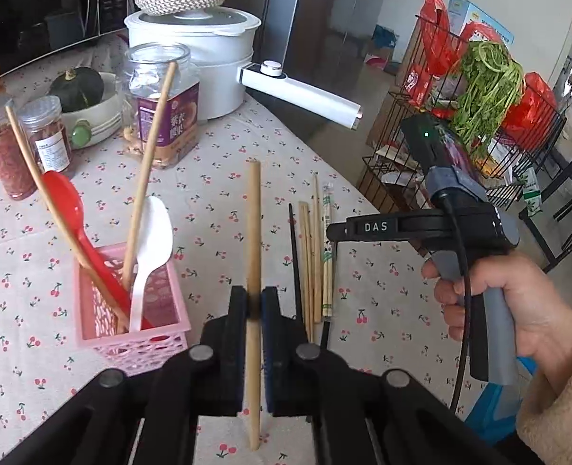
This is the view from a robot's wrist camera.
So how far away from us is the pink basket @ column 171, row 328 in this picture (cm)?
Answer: Close to 16.2 cm.
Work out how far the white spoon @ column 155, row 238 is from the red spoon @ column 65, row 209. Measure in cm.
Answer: They're about 6.9 cm apart.
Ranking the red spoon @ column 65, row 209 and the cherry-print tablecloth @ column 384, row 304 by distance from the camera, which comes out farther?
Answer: The cherry-print tablecloth.
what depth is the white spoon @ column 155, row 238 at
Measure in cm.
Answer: Depth: 18.0 cm.
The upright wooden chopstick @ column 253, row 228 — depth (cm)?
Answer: Depth: 13.7 cm.
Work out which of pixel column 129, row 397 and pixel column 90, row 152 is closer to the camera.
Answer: Looks like pixel column 129, row 397.
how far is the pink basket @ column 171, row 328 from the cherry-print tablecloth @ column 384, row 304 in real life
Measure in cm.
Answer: Roughly 24.6 cm in a straight line.
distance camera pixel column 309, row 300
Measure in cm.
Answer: That's 30.4 cm.
